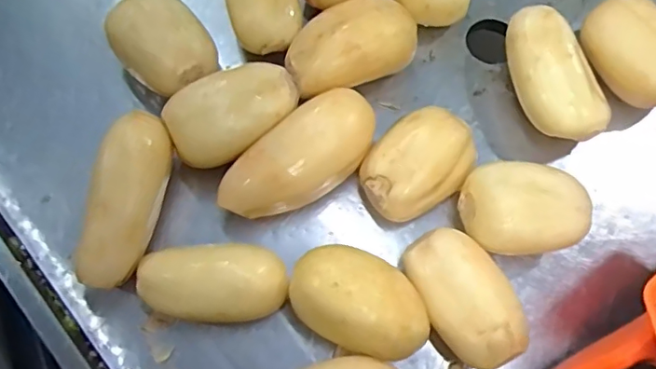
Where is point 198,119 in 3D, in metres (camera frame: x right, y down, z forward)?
(-0.118, -0.059, 0.497)

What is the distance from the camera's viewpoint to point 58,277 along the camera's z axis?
1.701 ft

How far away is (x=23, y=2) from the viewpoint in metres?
0.596

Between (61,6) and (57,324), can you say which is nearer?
(57,324)

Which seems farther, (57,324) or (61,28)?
(61,28)

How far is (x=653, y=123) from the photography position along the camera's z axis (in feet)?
1.923

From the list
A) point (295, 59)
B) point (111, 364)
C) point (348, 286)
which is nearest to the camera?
point (348, 286)

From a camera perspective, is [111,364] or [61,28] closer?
[111,364]

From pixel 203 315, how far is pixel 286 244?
0.109 m

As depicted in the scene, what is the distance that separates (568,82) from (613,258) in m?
0.182

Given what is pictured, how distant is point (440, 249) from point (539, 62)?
0.217 metres

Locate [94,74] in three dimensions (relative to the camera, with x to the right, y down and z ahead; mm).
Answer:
(-260, -123, 606)

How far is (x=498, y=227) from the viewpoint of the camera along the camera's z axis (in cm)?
48.2

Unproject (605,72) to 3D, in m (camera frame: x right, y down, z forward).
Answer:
(0.290, -0.118, 0.570)

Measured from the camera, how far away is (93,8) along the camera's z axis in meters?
0.623

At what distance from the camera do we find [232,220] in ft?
1.795

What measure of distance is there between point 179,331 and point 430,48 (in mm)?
400

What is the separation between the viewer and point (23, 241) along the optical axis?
0.525 m

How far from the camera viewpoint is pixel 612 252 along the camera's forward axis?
548 mm

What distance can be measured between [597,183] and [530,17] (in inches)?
7.36

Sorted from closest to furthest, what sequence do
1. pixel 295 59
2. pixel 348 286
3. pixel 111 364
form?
pixel 348 286, pixel 111 364, pixel 295 59

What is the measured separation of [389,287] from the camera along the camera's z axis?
47.0 centimetres

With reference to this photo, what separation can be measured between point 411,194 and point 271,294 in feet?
0.518
